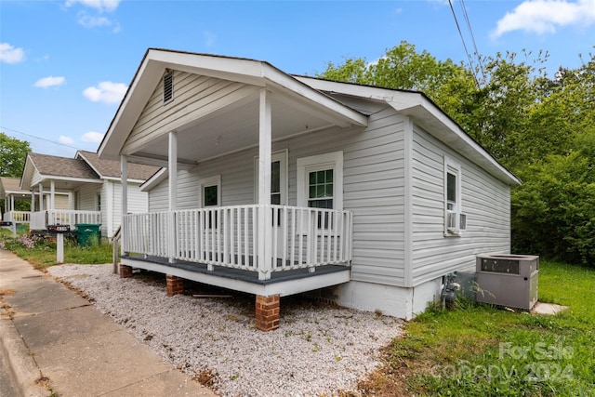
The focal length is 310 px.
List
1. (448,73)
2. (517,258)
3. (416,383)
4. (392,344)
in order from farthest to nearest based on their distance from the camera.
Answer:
(448,73) > (517,258) > (392,344) > (416,383)

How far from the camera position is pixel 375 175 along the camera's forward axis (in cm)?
504

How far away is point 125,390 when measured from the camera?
2709 mm

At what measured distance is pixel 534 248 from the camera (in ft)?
43.1

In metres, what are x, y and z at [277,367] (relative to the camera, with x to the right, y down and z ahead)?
(-0.19, 1.61, 3.00)

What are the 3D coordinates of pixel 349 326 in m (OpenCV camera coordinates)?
(0.69, 1.72, 4.21)

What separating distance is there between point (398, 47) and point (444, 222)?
20340 millimetres

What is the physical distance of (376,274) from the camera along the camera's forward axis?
495 cm

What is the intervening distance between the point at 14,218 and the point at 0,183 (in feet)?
17.4

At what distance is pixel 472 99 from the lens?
645 inches

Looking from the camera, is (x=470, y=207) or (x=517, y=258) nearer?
(x=517, y=258)

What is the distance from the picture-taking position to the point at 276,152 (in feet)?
21.2

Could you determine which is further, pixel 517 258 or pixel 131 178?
pixel 131 178

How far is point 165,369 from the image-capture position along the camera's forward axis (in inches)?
121

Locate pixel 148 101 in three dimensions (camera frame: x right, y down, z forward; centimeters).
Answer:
(-317, -206, 669)

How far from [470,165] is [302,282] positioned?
5.65 metres

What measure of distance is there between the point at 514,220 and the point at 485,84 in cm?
836

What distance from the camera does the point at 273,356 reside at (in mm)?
3232

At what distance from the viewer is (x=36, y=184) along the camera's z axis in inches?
615

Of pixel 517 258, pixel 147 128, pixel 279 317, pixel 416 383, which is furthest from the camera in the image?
pixel 147 128

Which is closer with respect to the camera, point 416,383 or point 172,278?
point 416,383

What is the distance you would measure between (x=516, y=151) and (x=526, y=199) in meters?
4.78

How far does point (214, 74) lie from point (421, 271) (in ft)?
14.2
